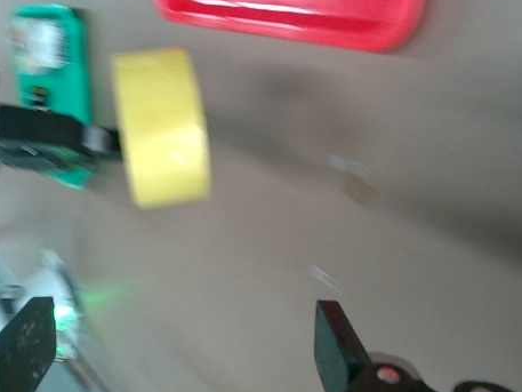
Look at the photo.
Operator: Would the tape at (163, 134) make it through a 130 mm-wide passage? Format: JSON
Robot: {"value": true}
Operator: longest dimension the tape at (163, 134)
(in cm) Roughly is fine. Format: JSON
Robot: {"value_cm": 12}
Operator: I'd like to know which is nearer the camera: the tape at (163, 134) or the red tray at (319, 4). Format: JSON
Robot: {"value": "tape"}
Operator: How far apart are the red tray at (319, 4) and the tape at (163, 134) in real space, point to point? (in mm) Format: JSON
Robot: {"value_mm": 217}
